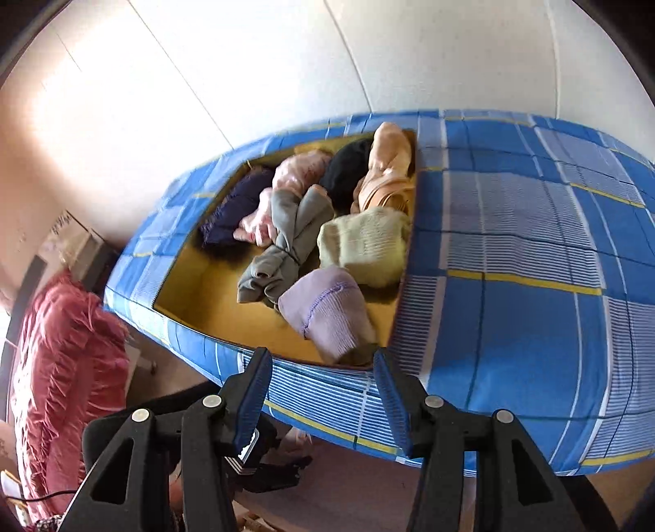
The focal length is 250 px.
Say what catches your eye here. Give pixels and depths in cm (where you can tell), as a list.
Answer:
- blue plaid cloth [511,262]: 17.3 cm
- lilac sock [327,310]: 16.2 cm
- crumpled red fabric [61,368]
- gold tray [204,295]: 31.3 cm

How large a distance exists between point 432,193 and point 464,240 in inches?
2.85

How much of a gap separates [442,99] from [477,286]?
0.345 metres

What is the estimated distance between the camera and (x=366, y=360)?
0.510ft

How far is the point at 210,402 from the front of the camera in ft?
0.243

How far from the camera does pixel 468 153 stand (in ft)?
0.836

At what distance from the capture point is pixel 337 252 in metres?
0.199

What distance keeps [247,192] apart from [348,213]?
15.2 cm

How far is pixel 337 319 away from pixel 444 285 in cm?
10.1

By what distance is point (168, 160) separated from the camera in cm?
66.4

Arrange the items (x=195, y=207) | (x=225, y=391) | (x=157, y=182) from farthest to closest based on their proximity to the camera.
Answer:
1. (x=157, y=182)
2. (x=195, y=207)
3. (x=225, y=391)

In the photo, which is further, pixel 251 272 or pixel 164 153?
pixel 164 153

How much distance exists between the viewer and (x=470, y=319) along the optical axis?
0.171 meters

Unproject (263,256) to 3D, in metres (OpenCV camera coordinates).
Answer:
(-0.053, -0.025, 0.223)

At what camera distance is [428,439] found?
6.1 cm

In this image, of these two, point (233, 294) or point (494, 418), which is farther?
point (233, 294)

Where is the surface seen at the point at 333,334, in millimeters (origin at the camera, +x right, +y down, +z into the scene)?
(7, 32, 157)

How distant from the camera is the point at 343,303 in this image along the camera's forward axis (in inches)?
6.34
